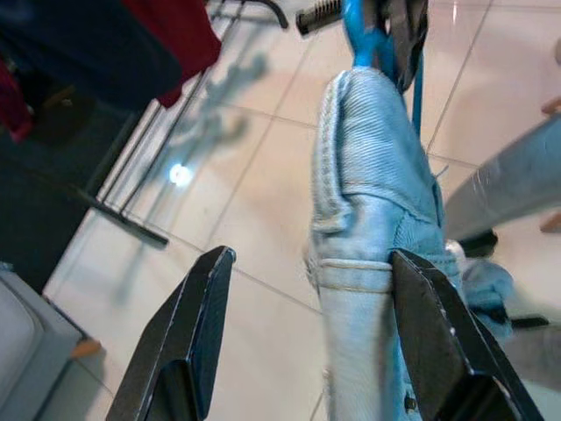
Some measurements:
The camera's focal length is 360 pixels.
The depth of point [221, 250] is 10 cm.
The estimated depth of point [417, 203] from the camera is 13 cm.
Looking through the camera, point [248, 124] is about 117 cm away.
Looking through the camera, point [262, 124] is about 116 cm away.
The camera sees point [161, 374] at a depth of 7 cm.
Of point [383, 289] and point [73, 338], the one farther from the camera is point [73, 338].
